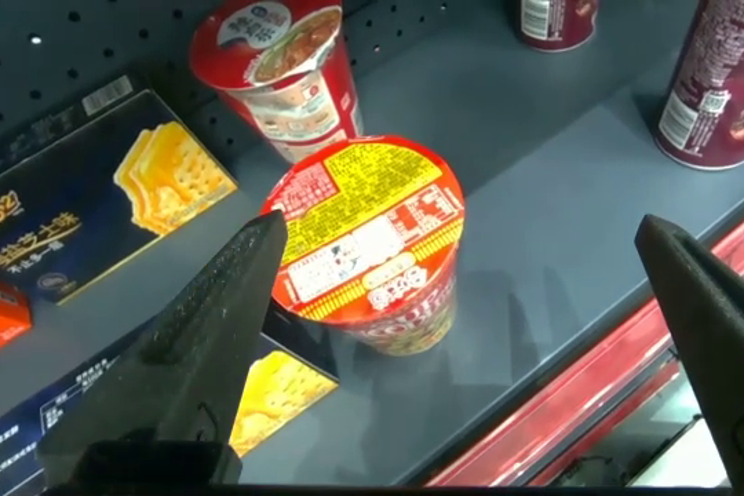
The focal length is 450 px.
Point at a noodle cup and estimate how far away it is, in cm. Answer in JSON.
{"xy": [267, 48], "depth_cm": 27.6}
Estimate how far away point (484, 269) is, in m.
0.298
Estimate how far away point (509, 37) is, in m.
0.400
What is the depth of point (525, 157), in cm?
33.6
